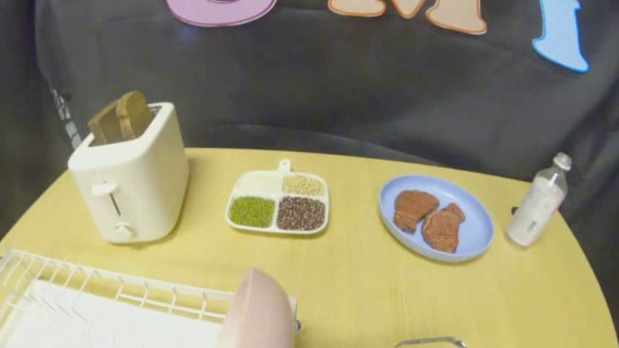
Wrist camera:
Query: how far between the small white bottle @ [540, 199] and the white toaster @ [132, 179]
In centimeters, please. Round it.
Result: Roughly 59 cm
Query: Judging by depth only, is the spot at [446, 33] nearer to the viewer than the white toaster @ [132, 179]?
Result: No
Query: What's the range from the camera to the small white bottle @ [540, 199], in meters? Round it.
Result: Roughly 0.41 m
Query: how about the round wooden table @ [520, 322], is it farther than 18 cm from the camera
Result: Yes
